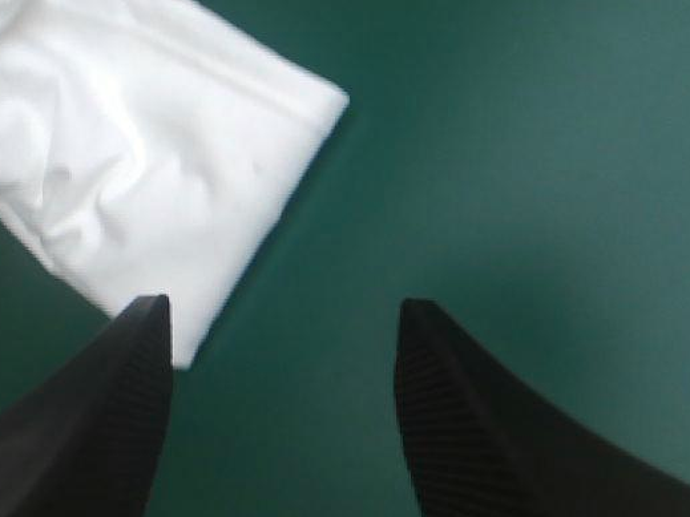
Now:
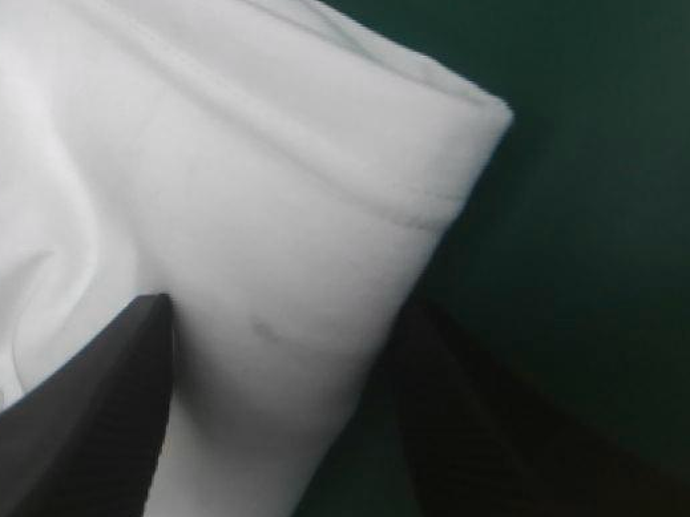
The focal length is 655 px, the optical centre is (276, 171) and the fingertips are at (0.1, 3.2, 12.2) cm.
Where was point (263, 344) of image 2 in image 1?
[256, 173]
